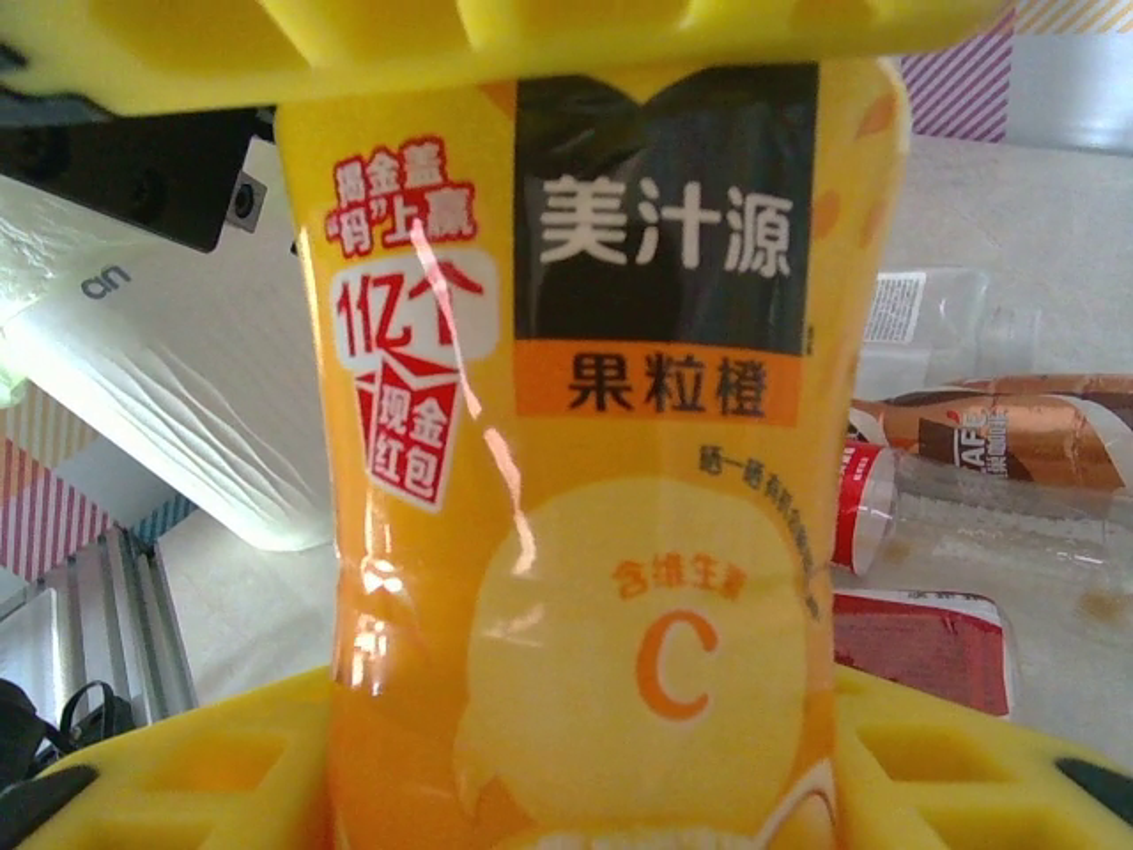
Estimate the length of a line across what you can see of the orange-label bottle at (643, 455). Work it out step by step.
Actual span ≈ 4.4 cm
Endpoints: (331, 459), (839, 454)
Span in pixels = √((839 − 331)² + (459 − 454)²) = 508 px
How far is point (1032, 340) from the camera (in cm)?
34.9
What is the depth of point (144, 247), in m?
0.330
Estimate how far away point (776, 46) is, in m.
0.045
